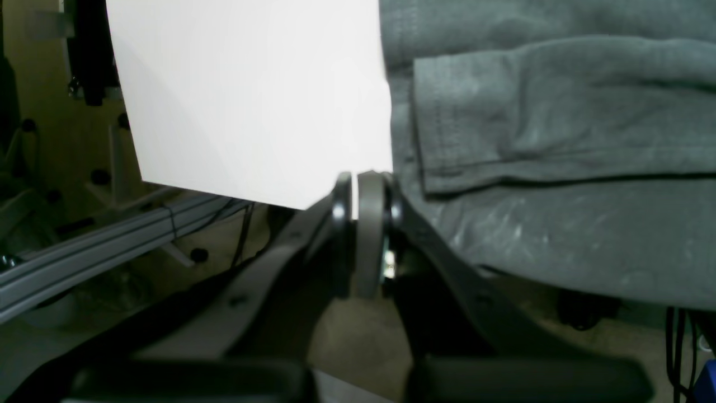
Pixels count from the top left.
the surface at column 656, row 281 depth value: 13 centimeters
estimated depth of the surface at column 551, row 178: 14 centimeters
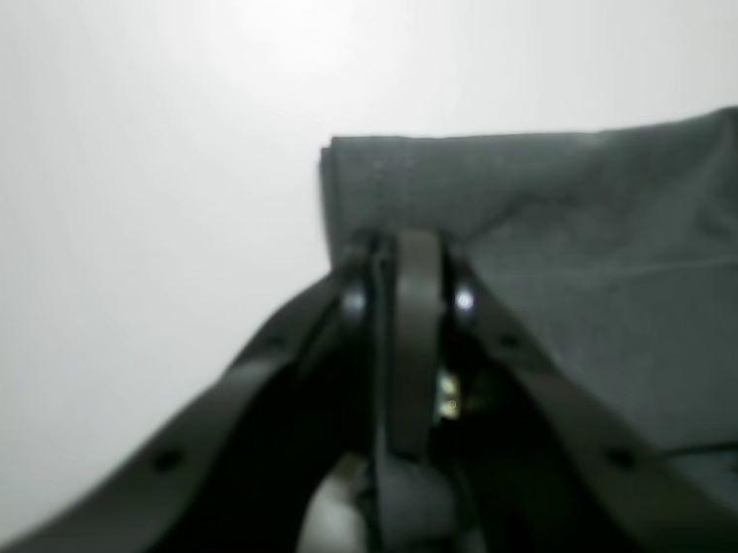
the surface at column 638, row 176 depth value: 13 centimeters
estimated depth of the surface at column 81, row 134: 12 centimeters
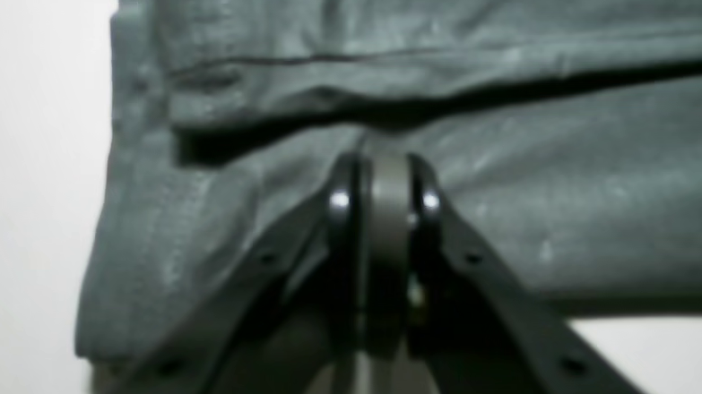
the surface at column 301, row 251 depth value: 9 centimeters
estimated depth of the surface at column 240, row 304: 7 centimeters
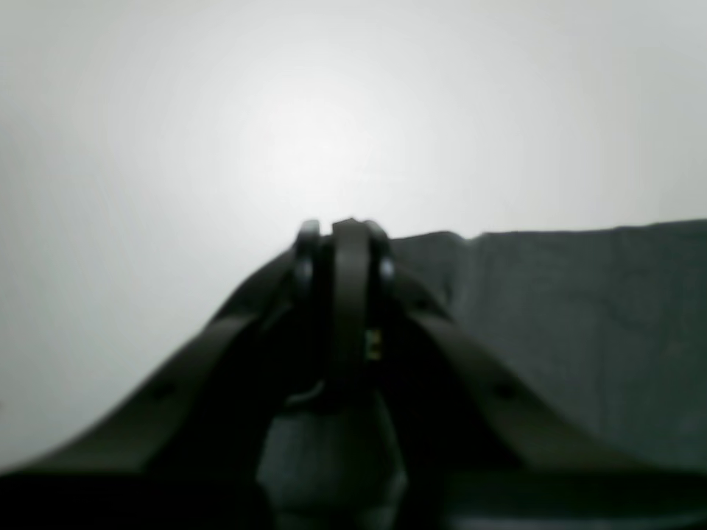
the surface at column 694, row 181 depth value: 19 centimeters
estimated depth of the surface at column 674, row 144: 19 centimeters
